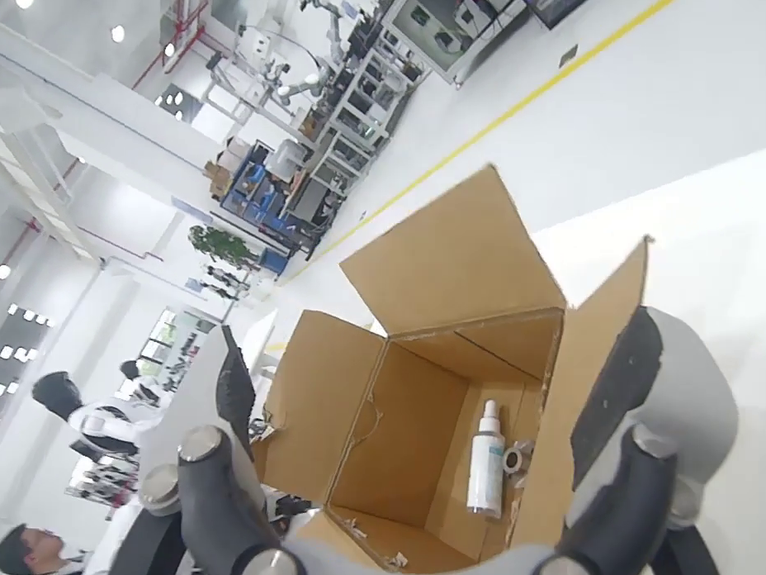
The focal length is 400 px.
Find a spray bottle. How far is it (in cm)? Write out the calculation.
Position in the image: (485, 463)
Edges: (484, 516), (489, 399)
Apparent size = √((489 − 484)² + (516 − 399)²) = 117 px
Actual size ≈ 13.9 cm
Distance from the camera = focal length × actual size / apparent size = 400 × 13.9 / 117 = 47.5 cm
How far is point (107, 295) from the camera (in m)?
7.219
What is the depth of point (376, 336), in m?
0.543
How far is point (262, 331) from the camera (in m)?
2.393
